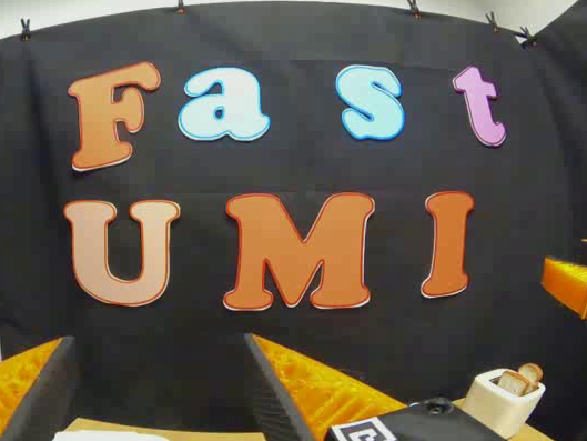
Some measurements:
Depth-wise, pixel (228, 0) or pixel (195, 416): which comes first? pixel (195, 416)
If I'm looking through this camera, how far away is pixel (170, 138)? 34.3 inches
Tell me the distance from the camera to pixel (131, 32). 35.2 inches
Please estimate how far pixel (170, 138) lies from pixel (195, 416). 34.7 inches
From where this photo was taken, how far away is pixel (133, 343)? 32.9 inches
